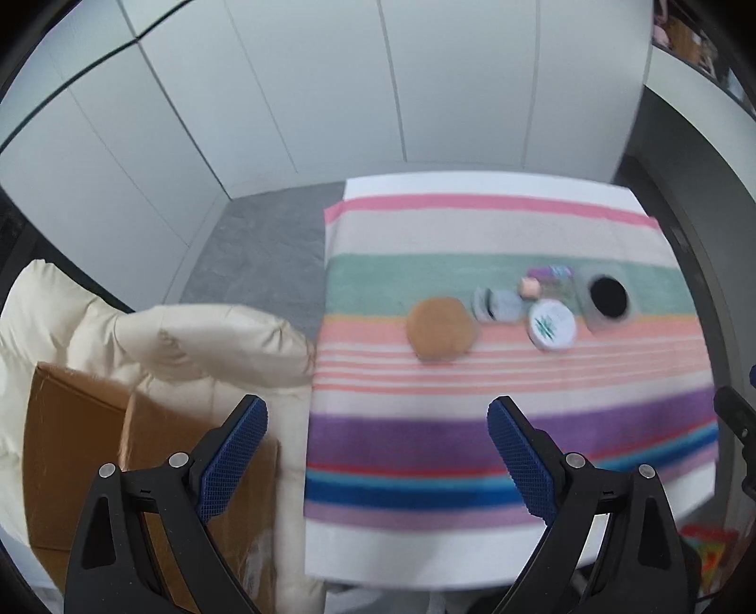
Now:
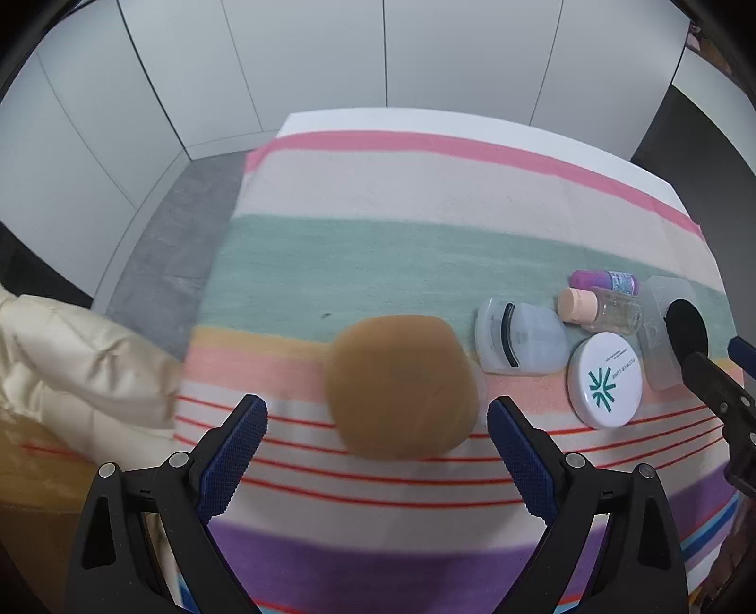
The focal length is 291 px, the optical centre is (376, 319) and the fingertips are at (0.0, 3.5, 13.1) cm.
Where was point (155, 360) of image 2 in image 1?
[301, 334]
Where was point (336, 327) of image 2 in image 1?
[406, 308]
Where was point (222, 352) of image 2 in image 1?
[347, 325]
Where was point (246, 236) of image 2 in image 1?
[346, 265]
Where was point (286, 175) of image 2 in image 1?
[359, 228]
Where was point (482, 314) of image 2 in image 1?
[475, 296]
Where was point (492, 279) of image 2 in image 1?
[481, 279]
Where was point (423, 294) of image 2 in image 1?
[446, 289]
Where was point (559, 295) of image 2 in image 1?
[519, 283]
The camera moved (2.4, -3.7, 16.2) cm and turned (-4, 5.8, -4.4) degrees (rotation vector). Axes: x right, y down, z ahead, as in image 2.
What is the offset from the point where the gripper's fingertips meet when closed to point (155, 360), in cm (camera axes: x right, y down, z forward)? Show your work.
Match in image 1: (301, 334)
Lens distortion: too large to triangulate
Estimated depth ≈ 13.8 cm
Right of the camera ≈ -13.4 cm
Down from the camera ≈ 2.5 cm
Offset = (right, down, depth) - fingertips = (-13.4, 2.5, 13.8) - (0.0, 3.5, 13.1) = (-13.4, -1.0, 0.7) cm
Would the fingertips close on that exact spot? no
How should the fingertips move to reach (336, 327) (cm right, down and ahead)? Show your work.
Match in image 1: (406, 308)
Lens distortion: small
Corrected for the turn = (406, 308) rotated by (4, -5.8, 4.4) degrees = (378, 289)
Disparity in x = 378 - 336 = 42 px
Pixels from centre = 378 - 376 = 2 px
Depth = (focal length × move right - pixels from centre × move ahead) / disparity = (291 × 2.4 - 2 × 16.2) / 42 = (698.4 - 32.4) / 42 = 666 / 42 = 15.9 cm
Right of the camera = (x - centre x) × depth / focal length = (336 - 376) × 15.9 / 291 = -2.2 cm
Down from the camera = (y - centre y) × depth / focal length = (327 - 319) × 15.9 / 291 = 0.4 cm
Offset = (right, down, depth) - fingertips = (-2.2, 0.4, 15.9) - (0.0, 3.5, 13.1) = (-2.2, -3.1, 2.8) cm
Would the fingertips close on that exact spot? no
